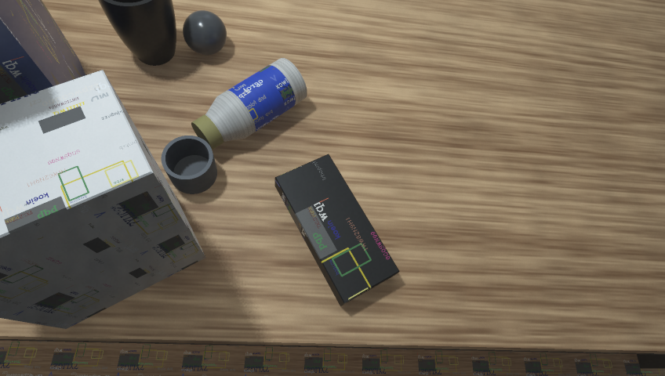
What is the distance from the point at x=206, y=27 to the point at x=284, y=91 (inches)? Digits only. 4
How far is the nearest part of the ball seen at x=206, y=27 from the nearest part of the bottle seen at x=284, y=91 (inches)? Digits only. 2
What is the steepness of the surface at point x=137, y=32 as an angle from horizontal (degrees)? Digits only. 87
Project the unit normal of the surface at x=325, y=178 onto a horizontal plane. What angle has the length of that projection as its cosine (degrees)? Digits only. 90
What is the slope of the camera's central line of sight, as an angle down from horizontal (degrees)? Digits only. 66
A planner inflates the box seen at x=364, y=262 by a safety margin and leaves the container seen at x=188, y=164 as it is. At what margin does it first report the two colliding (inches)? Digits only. 2
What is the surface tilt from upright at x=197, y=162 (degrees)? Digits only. 90
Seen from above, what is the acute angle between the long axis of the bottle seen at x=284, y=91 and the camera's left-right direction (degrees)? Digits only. 42
